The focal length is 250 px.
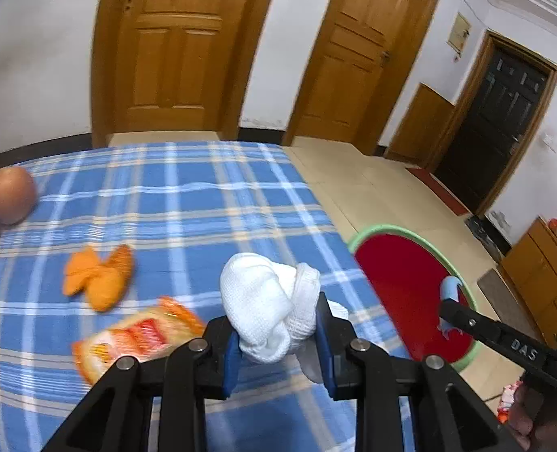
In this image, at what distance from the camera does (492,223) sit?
1.816 m

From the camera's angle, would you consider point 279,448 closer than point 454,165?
Yes

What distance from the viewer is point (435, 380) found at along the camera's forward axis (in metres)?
0.050

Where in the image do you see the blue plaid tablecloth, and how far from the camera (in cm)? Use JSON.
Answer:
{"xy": [189, 194], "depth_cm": 27.9}

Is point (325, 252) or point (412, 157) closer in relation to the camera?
point (325, 252)

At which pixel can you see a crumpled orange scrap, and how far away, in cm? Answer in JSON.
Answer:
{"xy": [98, 275], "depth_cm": 15.2}

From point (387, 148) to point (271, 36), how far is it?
158.1 cm

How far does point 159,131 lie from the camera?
5.045 feet

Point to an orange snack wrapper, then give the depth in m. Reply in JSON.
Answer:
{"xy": [132, 340], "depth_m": 0.129}

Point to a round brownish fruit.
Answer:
(9, 194)

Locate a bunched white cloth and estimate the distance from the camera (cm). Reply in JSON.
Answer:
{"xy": [267, 300], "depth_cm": 9.7}

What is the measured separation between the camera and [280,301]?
0.321 ft

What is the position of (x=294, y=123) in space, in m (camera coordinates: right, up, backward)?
(0.117, 0.747, -1.706)

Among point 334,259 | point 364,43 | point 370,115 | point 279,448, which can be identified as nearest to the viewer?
point 279,448

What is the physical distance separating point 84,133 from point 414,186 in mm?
2614

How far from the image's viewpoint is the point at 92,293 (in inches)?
5.65

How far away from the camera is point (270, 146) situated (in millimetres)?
420

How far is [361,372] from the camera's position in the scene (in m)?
0.064

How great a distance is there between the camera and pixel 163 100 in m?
1.407

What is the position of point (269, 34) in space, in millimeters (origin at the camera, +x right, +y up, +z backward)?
(-59, 1140, -1150)

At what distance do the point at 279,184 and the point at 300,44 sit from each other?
4.703 feet

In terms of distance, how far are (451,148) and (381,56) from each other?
1388mm
